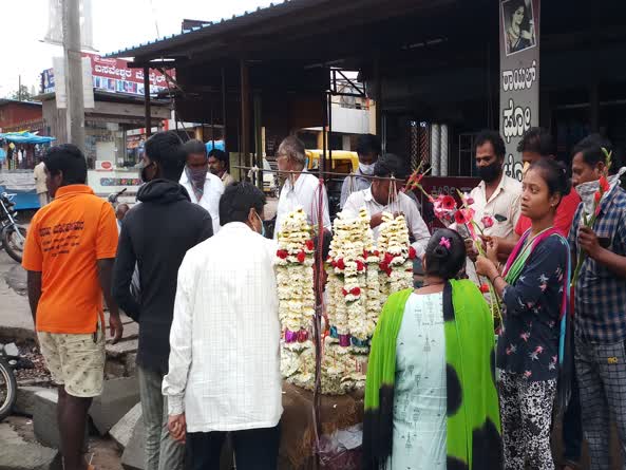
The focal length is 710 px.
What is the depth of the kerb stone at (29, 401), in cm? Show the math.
Endpoints: (17, 389), (50, 389)
True span ≈ 26.6 cm
Span in pixels = 50 - 17 = 33 px
Depth = focal length × true span / span in pixels = 710 × 26.6 / 33 = 572.3 cm
